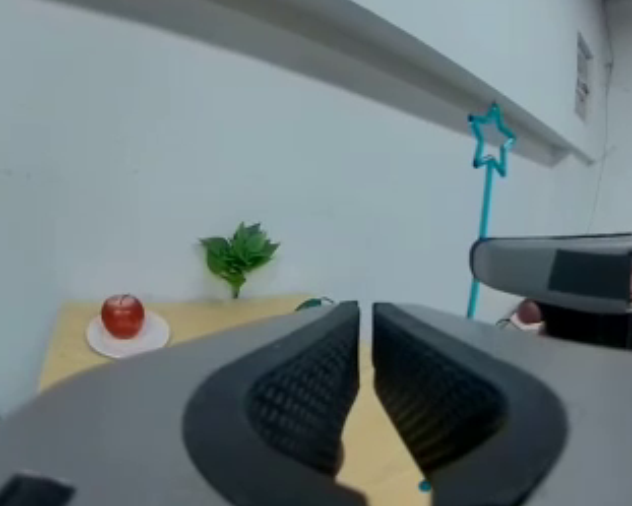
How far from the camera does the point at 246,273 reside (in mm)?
748

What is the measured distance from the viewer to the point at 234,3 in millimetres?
547

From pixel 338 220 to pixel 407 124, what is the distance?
0.40 meters

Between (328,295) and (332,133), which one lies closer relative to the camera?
(332,133)

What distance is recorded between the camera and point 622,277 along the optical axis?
9.7cm

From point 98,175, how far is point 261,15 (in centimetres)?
51.5

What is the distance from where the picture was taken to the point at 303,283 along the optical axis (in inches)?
35.95

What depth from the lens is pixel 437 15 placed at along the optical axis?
0.63 meters

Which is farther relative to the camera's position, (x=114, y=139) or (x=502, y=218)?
(x=502, y=218)

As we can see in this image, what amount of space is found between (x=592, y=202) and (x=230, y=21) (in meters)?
2.79

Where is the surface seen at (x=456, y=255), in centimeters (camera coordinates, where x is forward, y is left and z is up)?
(127.5, -60.3, -3.2)

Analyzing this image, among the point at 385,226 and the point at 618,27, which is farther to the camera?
the point at 618,27

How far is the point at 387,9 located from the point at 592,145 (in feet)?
7.35

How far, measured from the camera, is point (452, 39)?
682mm

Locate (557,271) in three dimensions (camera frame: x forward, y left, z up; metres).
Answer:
(0.118, -0.108, -0.015)

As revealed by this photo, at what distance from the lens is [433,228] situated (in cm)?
114.0

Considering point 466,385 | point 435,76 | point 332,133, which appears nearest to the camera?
point 466,385

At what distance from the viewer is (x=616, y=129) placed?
1.65m

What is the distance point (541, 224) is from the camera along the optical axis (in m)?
1.77

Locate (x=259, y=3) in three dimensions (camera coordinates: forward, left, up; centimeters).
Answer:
(56.9, 16.2, 57.5)

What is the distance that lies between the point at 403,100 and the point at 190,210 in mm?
716

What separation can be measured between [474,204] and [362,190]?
0.66 m

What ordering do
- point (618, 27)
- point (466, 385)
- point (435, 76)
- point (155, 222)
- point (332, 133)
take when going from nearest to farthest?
1. point (466, 385)
2. point (155, 222)
3. point (332, 133)
4. point (435, 76)
5. point (618, 27)
